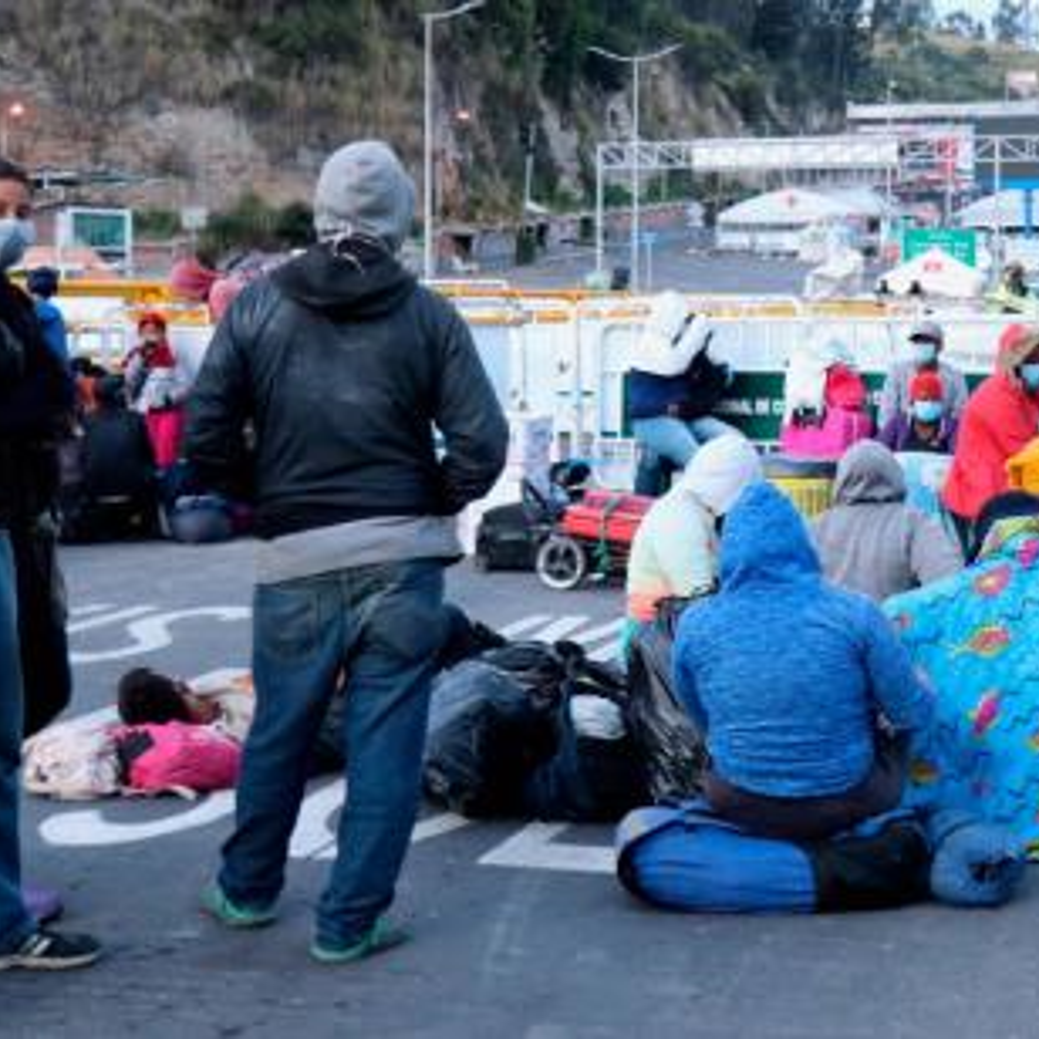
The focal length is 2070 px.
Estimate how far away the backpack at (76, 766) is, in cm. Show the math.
Edge pixels: (23, 763), (118, 763)
Actual size ~ 32.5 cm
Size in the image = 118 - 23 = 95 px
Distance from the camera = focal length * actual size / size in the image = 2070 * 32.5 / 95 = 708.2 cm
